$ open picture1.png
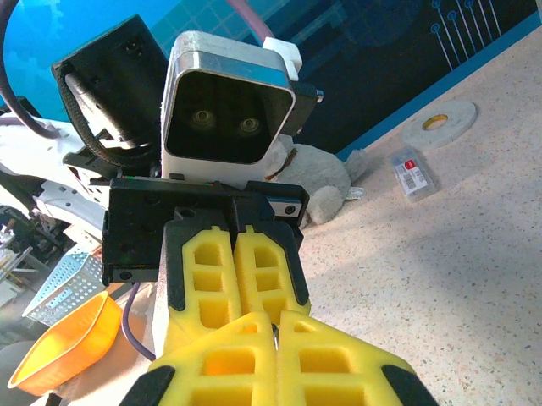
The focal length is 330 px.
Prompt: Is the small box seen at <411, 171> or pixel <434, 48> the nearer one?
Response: The small box seen at <411, 171>.

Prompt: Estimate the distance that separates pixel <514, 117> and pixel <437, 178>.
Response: 13.8 centimeters.

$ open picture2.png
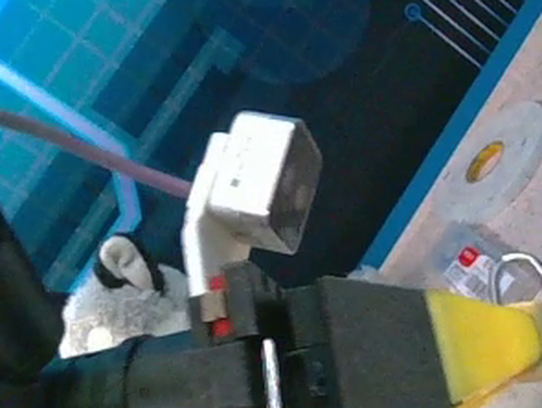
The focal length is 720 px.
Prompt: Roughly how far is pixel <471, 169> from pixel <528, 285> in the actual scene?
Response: 17.9 centimeters.

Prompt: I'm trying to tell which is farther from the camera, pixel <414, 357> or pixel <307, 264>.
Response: Pixel <307, 264>.

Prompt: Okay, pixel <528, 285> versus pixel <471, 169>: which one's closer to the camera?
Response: Pixel <528, 285>.

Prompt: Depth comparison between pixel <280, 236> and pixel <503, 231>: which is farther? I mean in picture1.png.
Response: Pixel <503, 231>.

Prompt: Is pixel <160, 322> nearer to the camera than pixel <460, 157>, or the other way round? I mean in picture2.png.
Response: Pixel <160, 322>.

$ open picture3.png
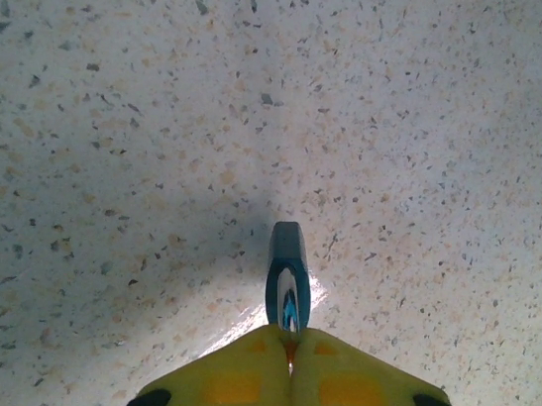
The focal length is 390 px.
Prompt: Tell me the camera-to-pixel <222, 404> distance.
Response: 6.1 centimeters.

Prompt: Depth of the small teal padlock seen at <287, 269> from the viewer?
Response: 9.0 centimeters.

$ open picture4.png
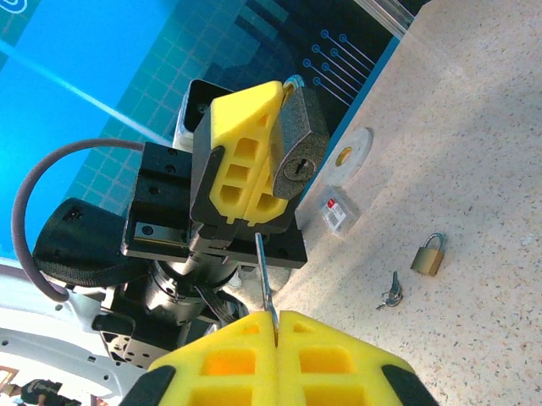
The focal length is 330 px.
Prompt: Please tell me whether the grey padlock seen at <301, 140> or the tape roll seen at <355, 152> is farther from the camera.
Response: The tape roll.

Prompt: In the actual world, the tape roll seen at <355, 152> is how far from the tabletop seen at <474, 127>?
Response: 21.9 centimeters.

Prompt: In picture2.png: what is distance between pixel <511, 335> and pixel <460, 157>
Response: 42.7 centimeters.

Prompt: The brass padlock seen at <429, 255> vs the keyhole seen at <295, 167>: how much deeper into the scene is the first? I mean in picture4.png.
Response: 19.3 centimeters.

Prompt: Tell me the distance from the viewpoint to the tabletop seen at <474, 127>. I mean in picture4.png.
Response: 35.8 centimeters.

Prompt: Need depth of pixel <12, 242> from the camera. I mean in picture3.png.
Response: 9.6 centimeters.

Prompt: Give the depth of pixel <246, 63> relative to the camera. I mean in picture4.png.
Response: 68.8 centimeters.

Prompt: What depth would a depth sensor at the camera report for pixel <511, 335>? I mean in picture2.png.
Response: 22.0 centimeters.

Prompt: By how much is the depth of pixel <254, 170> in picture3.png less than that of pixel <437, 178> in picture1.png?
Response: 35.0 centimeters.

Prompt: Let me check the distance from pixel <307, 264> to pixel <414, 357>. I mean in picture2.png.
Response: 51.2 centimeters.

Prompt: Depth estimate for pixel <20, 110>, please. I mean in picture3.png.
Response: 9.5 centimeters.

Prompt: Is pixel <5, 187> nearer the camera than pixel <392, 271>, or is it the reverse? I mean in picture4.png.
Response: Pixel <392, 271>.

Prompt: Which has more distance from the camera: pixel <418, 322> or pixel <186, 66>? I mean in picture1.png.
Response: Pixel <418, 322>.

